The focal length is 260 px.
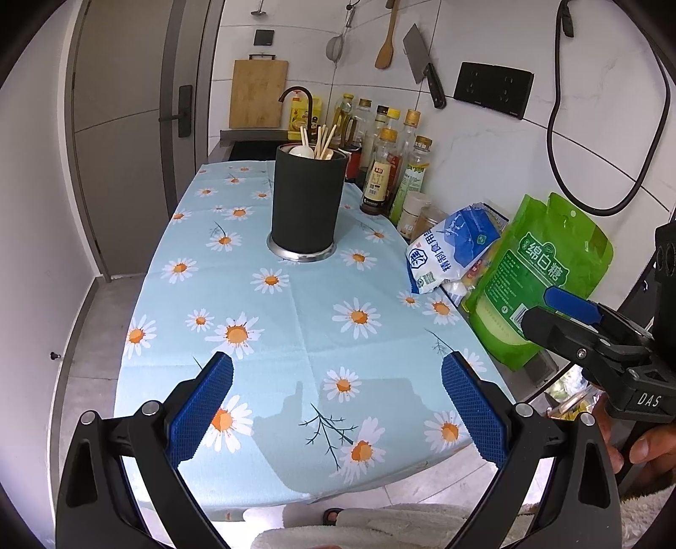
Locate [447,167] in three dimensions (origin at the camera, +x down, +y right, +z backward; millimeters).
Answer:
(-232, 217, -460)

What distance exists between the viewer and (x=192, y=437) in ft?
0.22

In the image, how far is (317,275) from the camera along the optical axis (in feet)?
1.27

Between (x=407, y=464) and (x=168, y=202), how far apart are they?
1.57m

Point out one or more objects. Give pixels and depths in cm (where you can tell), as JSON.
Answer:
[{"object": "white spoon", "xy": [302, 151]}, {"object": "green bag", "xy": [545, 275], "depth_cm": 25.6}, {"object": "table", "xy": [296, 304], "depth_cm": 33.7}]

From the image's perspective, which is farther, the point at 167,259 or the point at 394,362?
the point at 167,259

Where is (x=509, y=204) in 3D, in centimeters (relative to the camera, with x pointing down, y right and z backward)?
(-12.3, 26.8, -33.6)

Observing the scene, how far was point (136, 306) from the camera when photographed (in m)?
0.28

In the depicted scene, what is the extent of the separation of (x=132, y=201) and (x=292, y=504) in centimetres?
162.4

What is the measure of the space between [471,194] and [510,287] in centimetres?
19.9

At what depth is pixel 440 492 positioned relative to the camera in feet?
2.66

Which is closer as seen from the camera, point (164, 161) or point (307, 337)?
point (307, 337)

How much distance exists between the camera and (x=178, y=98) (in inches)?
33.37

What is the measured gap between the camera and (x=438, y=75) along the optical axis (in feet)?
1.33

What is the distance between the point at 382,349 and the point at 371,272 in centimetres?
14.9

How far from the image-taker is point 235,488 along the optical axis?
6.23 inches

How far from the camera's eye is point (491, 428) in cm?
6.5

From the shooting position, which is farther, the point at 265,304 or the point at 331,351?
the point at 265,304
